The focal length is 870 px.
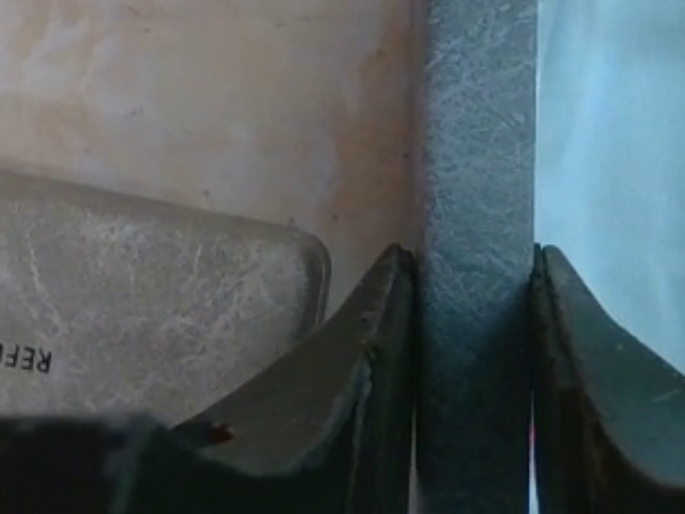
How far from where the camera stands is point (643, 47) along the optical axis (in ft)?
0.629

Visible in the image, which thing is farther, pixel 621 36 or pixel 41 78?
pixel 41 78

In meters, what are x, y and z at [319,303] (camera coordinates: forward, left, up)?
(0.194, 0.005, -0.010)

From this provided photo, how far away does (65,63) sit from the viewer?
0.218 m

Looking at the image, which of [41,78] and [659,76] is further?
[41,78]

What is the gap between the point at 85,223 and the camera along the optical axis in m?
0.184

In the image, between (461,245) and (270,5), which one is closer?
(461,245)

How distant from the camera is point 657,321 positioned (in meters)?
0.199

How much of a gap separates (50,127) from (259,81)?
0.171 ft

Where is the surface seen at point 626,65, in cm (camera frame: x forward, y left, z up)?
(19.3, -6.6, 4.4)

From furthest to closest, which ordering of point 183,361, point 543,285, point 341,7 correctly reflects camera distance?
point 341,7, point 183,361, point 543,285

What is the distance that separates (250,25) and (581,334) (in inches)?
5.35

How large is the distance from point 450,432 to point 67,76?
5.50 inches

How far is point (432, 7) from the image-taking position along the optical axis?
0.124 meters

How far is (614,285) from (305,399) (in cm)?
13.0

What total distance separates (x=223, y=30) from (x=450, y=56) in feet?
0.332

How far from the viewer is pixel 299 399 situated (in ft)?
0.290

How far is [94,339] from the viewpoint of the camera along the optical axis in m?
0.187

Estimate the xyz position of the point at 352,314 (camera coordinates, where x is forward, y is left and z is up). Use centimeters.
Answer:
(11.7, -0.2, -0.7)

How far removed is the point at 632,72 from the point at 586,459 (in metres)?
0.149

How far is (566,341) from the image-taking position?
10.1 centimetres

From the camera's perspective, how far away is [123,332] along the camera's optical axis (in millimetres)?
186

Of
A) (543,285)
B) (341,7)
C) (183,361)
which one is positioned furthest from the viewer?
(341,7)
